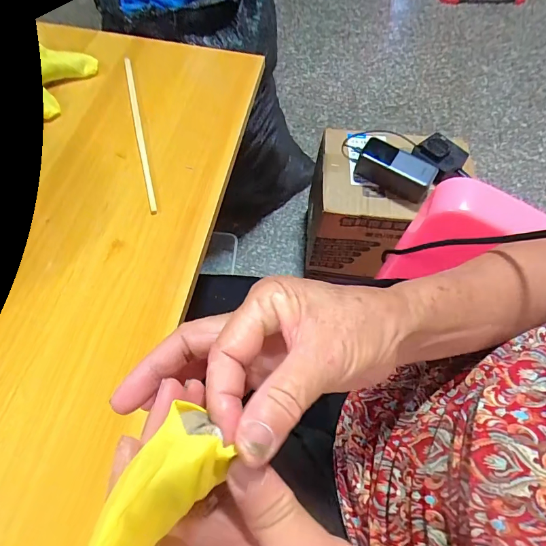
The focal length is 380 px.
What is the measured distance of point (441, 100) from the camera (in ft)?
4.018

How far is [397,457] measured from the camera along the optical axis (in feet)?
0.913

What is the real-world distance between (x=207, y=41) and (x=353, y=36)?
1103 millimetres

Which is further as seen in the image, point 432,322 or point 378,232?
point 378,232

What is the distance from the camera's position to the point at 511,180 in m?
1.070

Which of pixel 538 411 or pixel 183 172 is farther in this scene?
pixel 183 172

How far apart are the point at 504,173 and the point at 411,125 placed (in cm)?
30.3

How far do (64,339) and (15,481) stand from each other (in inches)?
3.85

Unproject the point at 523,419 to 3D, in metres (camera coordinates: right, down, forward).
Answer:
(0.145, 0.085, 0.222)

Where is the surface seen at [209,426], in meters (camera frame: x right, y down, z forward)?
(-0.027, 0.065, 0.163)

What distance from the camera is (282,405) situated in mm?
164

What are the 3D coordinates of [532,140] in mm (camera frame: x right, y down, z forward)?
(763, -389, 1131)

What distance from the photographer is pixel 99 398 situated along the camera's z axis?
28.4 cm

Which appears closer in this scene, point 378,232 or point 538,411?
point 538,411

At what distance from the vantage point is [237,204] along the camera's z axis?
93.4 cm

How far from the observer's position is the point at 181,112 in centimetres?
41.8

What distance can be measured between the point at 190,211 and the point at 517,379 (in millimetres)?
289

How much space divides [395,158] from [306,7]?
1.250 metres

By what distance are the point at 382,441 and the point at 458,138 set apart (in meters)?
1.104

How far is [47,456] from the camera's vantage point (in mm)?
261

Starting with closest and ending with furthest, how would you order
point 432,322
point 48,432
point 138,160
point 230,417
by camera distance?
point 230,417
point 432,322
point 48,432
point 138,160

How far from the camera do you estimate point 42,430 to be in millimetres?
268

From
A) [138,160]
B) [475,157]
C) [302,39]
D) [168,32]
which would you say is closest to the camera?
[138,160]
